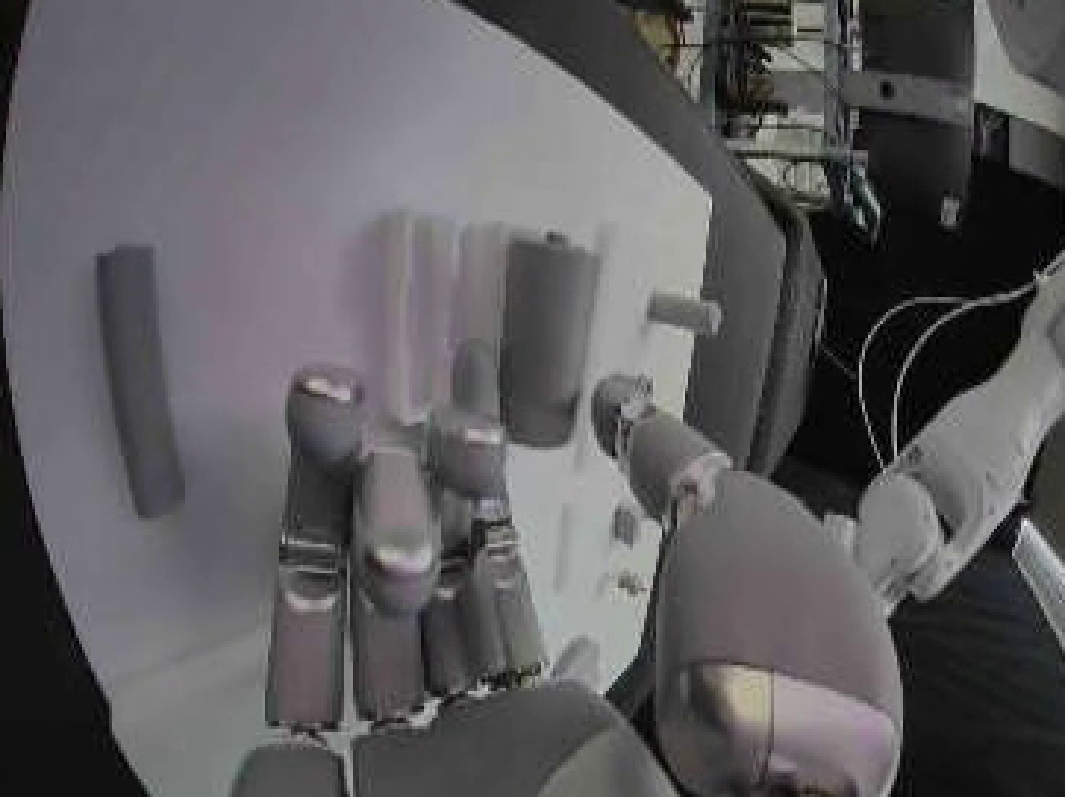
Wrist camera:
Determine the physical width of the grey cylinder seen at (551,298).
about 1.3 in
